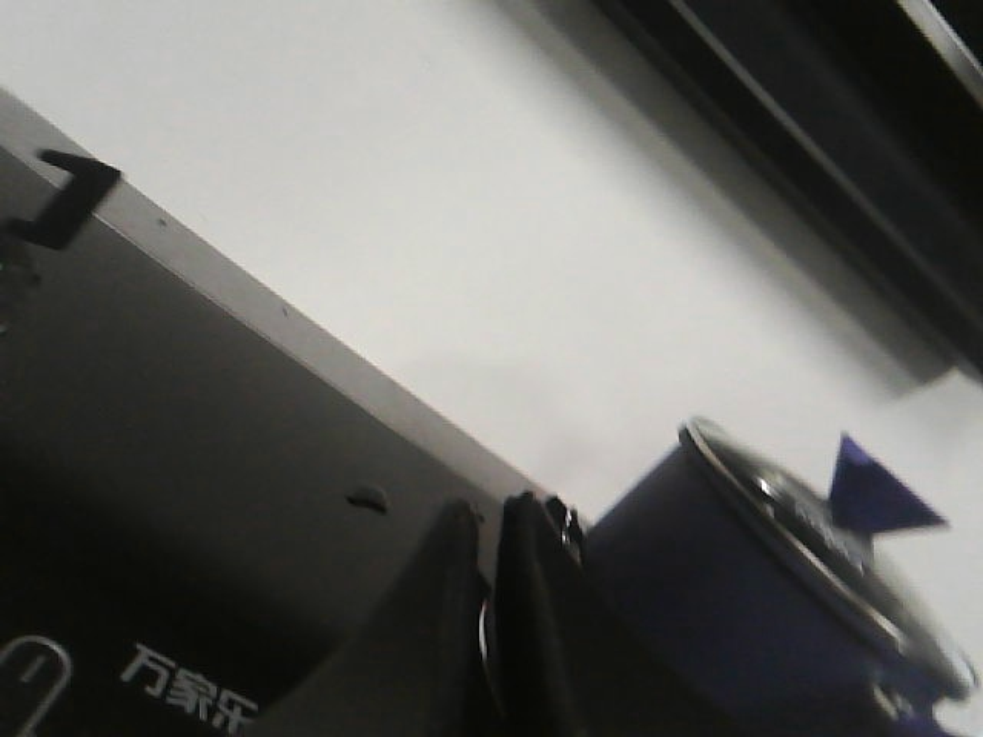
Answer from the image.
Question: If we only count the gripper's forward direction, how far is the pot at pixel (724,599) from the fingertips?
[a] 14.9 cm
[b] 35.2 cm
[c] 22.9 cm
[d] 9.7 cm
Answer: a

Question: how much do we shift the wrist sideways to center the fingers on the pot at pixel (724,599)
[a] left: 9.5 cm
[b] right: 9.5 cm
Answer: b

